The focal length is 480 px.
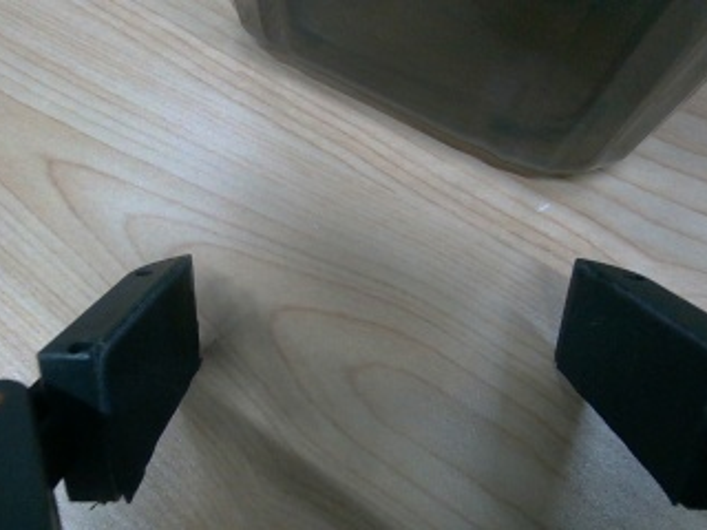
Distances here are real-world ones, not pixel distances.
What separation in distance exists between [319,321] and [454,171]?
0.178ft

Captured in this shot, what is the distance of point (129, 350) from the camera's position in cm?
6.5

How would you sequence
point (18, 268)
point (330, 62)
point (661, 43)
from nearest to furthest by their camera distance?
point (661, 43), point (18, 268), point (330, 62)

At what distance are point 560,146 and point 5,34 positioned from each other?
169 millimetres

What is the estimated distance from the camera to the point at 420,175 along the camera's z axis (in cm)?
12.6

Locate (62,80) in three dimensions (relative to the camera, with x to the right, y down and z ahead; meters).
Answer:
(-0.087, -0.055, 0.138)

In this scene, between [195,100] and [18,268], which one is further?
[195,100]

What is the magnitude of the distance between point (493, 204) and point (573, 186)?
0.022m

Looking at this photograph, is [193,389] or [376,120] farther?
[376,120]

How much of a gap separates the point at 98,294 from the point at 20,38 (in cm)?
10.0

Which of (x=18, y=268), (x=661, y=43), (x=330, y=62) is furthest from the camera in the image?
(x=330, y=62)

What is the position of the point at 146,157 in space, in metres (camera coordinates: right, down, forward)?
(-0.055, -0.029, 0.125)

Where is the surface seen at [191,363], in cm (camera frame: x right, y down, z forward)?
(-3.3, 2.0, 9.6)

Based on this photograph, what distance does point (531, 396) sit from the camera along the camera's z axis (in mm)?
100

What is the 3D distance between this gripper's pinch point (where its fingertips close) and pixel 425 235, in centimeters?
2.0

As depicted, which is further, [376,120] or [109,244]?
[376,120]

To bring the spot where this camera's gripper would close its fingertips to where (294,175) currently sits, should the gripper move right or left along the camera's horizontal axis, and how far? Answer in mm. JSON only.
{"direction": "left", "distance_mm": 19}

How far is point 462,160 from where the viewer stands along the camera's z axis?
0.129m

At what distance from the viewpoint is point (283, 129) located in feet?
0.432

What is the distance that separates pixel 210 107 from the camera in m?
0.135

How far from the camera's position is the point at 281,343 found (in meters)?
0.103

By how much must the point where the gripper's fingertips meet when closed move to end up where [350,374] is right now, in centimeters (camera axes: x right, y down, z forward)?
(-0.4, 1.6, -1.2)

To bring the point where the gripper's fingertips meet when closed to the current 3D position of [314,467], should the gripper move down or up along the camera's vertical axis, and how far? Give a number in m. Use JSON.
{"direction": "down", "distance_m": 0.032}

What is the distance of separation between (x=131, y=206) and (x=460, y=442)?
0.309 ft

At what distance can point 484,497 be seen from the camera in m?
0.091

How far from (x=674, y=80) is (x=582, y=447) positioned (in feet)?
0.240

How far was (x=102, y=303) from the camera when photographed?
2.78 inches
